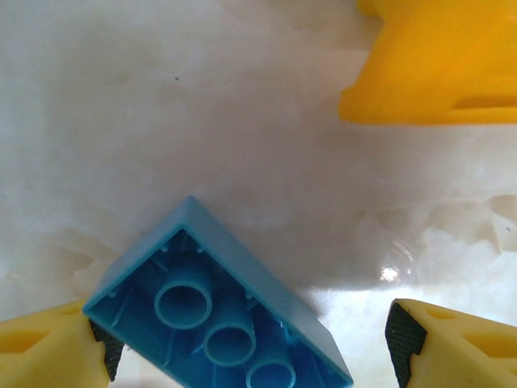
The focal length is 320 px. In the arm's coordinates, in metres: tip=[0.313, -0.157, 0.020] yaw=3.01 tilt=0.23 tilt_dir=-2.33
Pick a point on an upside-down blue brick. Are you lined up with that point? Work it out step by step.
Upside-down blue brick: pixel (219, 316)
Going straight down, the gripper lands at: (255, 312)
Error right in the image ≈ -0.010 m
Error up in the image ≈ 0.010 m
Image right, in the arm's axes = (cos(yaw), sin(yaw)) = (cos(3.01), sin(3.01)) = (-0.991, 0.131)
Image up, in the arm's axes = (-sin(yaw), cos(yaw)) = (-0.131, -0.991)
Move = error right · image right + error up · image up = -0.010 · (-0.991, 0.131) + 0.010 · (-0.131, -0.991) = (0.009, -0.011) m
Target = tip + move = (0.313, -0.157) + (0.009, -0.011) = (0.322, -0.168) m
Length of the move = √(0.009² + (-0.011)²) = 0.014 m
Lined up (within 0.02 m)? 0.014 < 0.02, so yes
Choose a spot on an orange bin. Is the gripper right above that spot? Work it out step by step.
Orange bin: pixel (436, 65)
Going straight down, the gripper lands at: (255, 312)
Error right in the image ≈ 0.022 m
Error up in the image ≈ 0.064 m
Image right, in the arm's axes = (cos(yaw), sin(yaw)) = (cos(3.01), sin(3.01)) = (-0.991, 0.131)
Image up, in the arm's axes = (-sin(yaw), cos(yaw)) = (-0.131, -0.991)
Move = error right · image right + error up · image up = 0.022 · (-0.991, 0.131) + 0.064 · (-0.131, -0.991) = (-0.030, -0.061) m
Target = tip + move = (0.313, -0.157) + (-0.030, -0.061) = (0.283, -0.218) m
Length of the move = √((-0.030)² + (-0.061)²) = 0.068 m
Lined up (within 0.02 m)? 0.068 ≥ 0.02, so no
